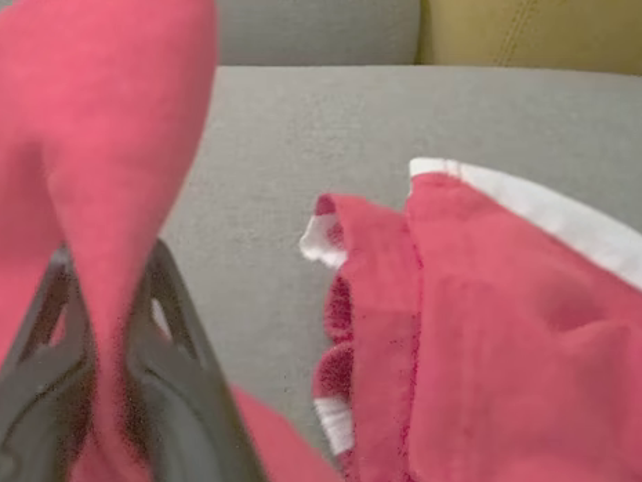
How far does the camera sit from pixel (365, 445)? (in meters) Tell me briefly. In this image, the depth of pixel (365, 445) is roughly 0.209 m.
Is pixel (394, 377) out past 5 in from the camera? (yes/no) yes
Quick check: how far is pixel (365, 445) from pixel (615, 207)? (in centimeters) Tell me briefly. Pixel (615, 207) lies at a distance from pixel (365, 445) of about 21.3 cm.
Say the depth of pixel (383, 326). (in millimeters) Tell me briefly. The z-distance from the camera to pixel (383, 326) is 211 mm.
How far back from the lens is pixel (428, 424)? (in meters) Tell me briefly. Relative to the camera, pixel (428, 424) sits at a depth of 0.202 m.
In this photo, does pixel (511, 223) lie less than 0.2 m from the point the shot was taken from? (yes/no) no
